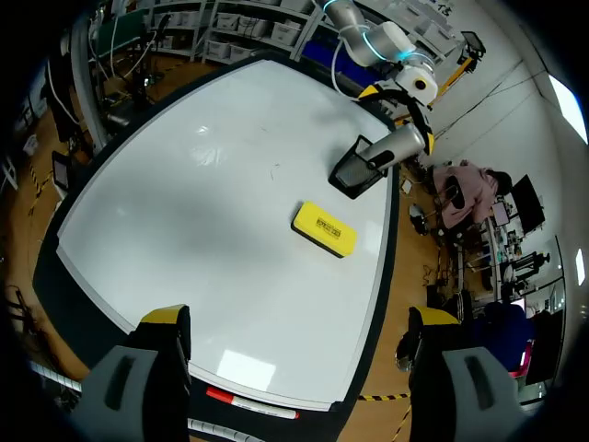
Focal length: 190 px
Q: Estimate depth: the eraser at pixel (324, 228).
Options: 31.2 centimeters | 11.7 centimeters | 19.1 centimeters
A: 31.2 centimeters
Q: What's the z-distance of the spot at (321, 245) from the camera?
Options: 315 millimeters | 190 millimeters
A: 315 millimeters
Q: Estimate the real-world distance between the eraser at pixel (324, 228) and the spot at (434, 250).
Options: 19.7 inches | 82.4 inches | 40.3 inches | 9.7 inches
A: 82.4 inches
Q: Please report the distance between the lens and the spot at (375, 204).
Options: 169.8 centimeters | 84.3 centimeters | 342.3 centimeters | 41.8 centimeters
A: 41.8 centimeters
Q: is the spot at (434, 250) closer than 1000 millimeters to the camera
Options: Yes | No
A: No
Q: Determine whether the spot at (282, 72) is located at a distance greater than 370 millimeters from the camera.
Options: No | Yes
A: Yes
